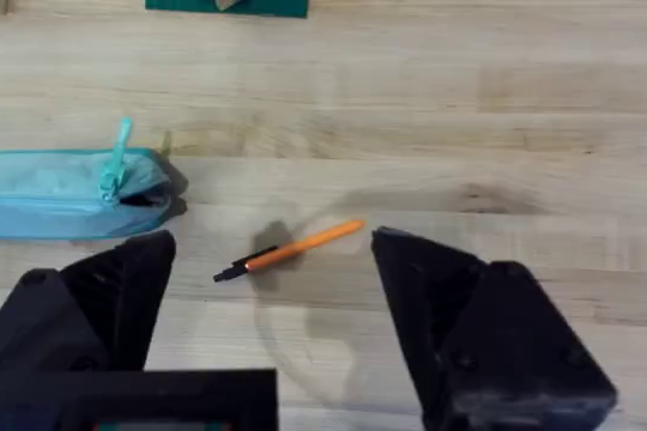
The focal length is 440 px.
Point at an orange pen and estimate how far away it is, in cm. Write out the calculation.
Location: (266, 258)
Edge pixels: (213, 278), (362, 220)
Size in the image = √((362 − 213)² + (278 − 220)²) = 160 px
Real size ≈ 14.5 cm
Depth = focal length × real size / size in the image = 440 × 14.5 / 160 = 39.9 cm
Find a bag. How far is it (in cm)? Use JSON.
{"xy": [53, 193], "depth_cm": 33.8}
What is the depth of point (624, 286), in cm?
37.3
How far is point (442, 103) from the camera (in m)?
0.399
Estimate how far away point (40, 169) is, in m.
0.356
